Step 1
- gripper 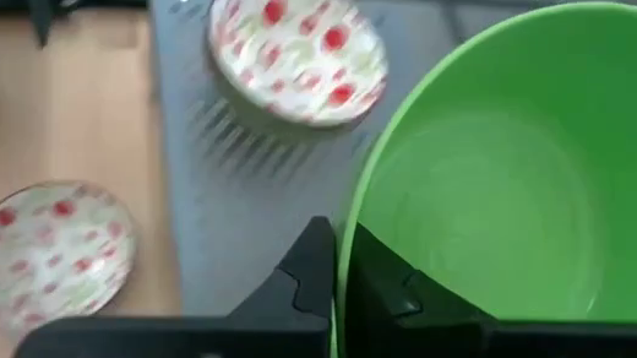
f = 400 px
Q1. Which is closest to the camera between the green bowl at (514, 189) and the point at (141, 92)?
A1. green bowl at (514, 189)

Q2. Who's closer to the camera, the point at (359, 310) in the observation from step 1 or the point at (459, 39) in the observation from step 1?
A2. point at (359, 310) in the observation from step 1

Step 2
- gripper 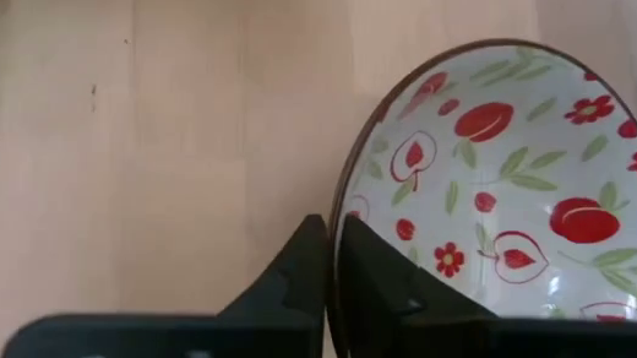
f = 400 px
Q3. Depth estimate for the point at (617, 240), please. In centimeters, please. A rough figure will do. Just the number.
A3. 15

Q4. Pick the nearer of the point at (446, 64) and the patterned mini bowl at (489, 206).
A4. point at (446, 64)

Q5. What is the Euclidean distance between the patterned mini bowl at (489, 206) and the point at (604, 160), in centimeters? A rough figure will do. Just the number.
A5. 4

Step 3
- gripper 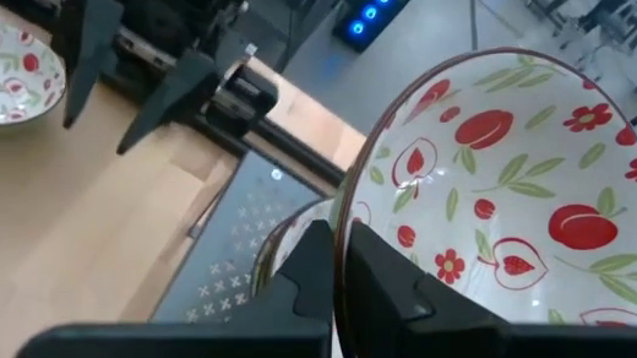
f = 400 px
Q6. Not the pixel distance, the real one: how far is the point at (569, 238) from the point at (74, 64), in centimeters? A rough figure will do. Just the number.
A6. 29

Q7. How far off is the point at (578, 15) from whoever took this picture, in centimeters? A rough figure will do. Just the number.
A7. 454

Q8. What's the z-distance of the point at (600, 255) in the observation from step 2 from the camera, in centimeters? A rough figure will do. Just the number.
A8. 15

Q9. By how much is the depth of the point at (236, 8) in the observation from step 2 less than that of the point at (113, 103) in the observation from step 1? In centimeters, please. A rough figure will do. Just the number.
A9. 26

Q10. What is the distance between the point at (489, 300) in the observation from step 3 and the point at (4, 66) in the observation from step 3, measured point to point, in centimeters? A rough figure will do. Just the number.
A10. 46

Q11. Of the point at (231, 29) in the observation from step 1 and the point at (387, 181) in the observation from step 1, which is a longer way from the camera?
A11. point at (231, 29) in the observation from step 1

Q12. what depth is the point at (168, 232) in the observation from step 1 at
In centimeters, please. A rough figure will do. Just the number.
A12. 39

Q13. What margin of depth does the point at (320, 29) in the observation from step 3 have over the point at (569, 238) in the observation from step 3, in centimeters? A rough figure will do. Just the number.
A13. 221

